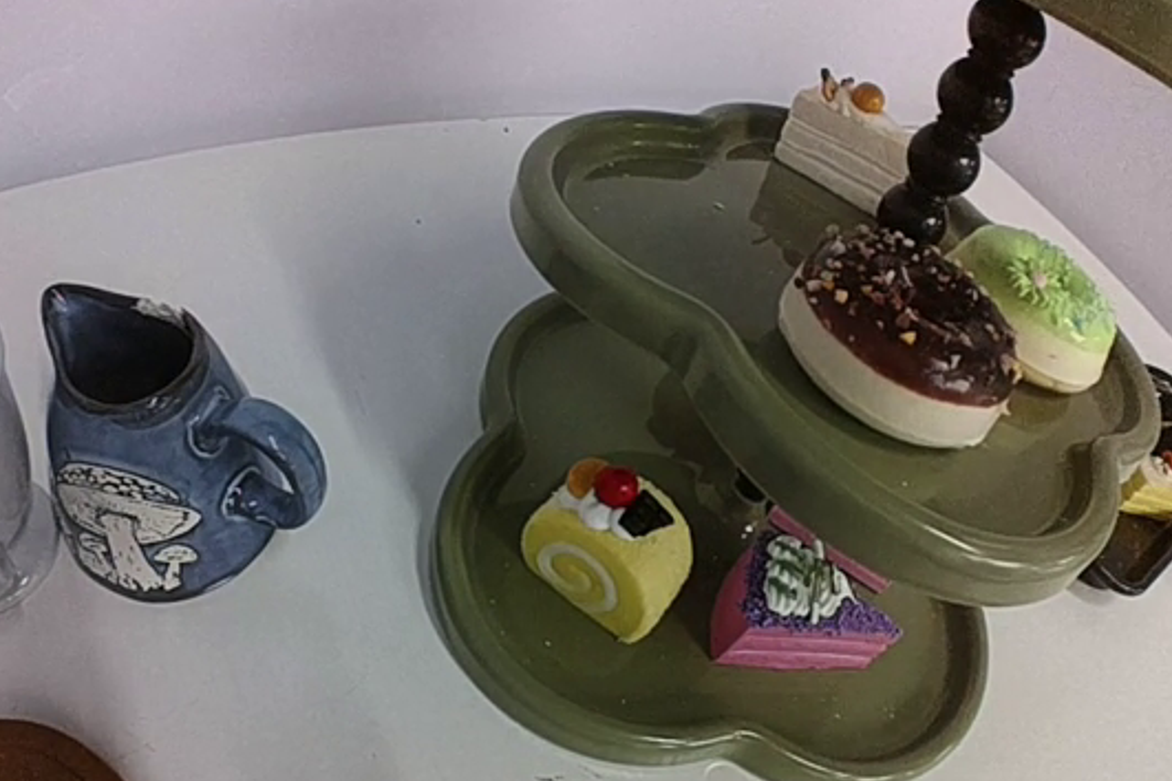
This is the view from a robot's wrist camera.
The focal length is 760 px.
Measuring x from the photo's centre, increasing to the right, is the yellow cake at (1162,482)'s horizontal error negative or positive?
Positive
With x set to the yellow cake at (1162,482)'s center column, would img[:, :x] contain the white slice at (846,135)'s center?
Yes
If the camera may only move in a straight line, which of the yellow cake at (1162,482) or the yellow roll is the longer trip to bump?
The yellow cake
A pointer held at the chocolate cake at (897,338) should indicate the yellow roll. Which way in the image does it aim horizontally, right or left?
Left
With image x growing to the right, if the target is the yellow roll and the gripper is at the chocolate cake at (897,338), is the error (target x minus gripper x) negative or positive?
Negative
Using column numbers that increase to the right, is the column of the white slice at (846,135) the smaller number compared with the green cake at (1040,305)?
Yes
